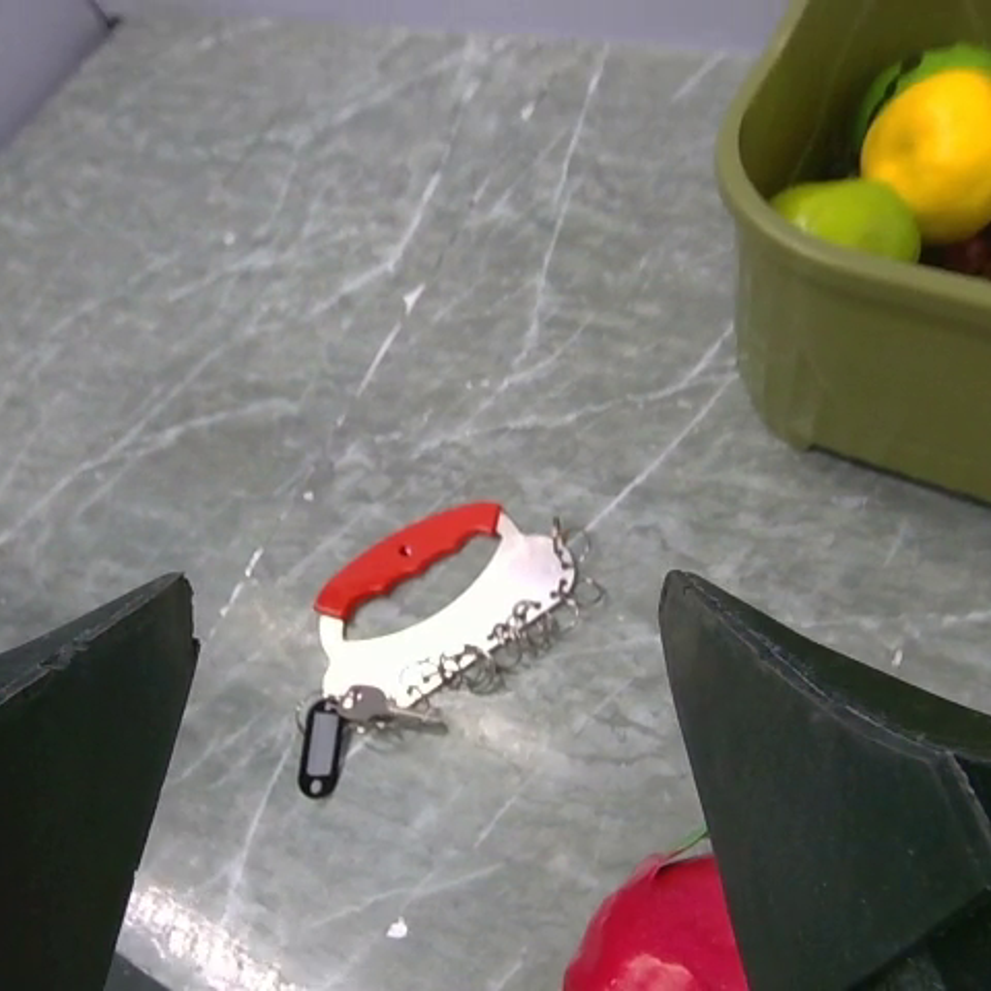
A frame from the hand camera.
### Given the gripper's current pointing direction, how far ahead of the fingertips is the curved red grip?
18.4 centimeters

